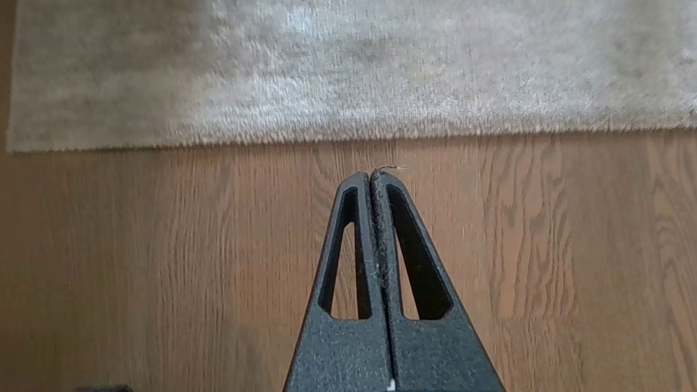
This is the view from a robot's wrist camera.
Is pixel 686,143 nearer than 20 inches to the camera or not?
no
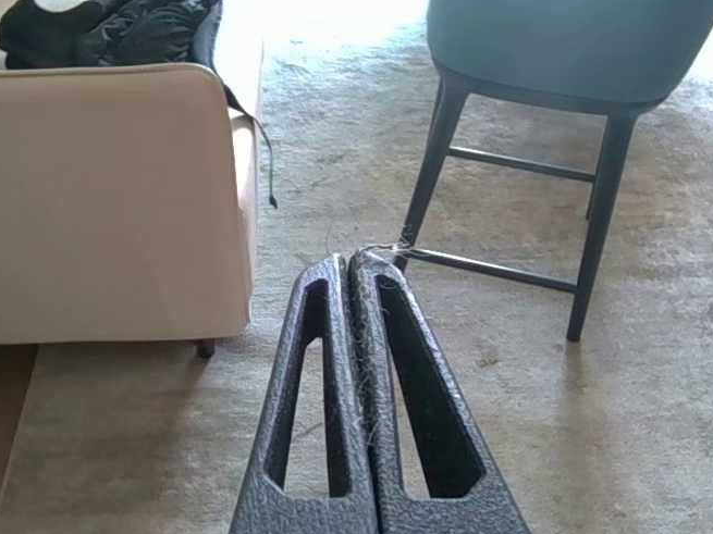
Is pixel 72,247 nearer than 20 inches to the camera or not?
no
